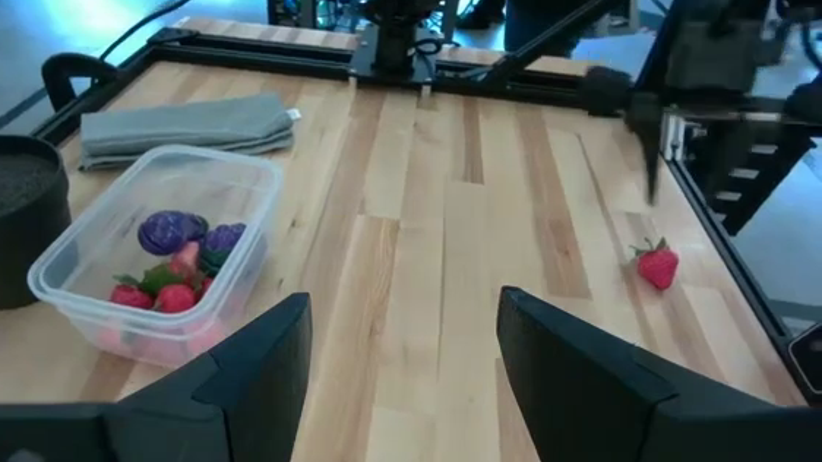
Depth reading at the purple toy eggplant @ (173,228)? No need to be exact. 15 in
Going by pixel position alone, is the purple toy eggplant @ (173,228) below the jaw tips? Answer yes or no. no
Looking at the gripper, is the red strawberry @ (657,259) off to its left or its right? right
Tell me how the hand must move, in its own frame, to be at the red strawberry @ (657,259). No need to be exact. right 10 in / down 5 in / forward 11 in
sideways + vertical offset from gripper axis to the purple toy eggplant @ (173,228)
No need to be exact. left 6 in / down 3 in
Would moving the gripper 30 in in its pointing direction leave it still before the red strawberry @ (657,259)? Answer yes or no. no
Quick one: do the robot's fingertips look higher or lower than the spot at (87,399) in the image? higher
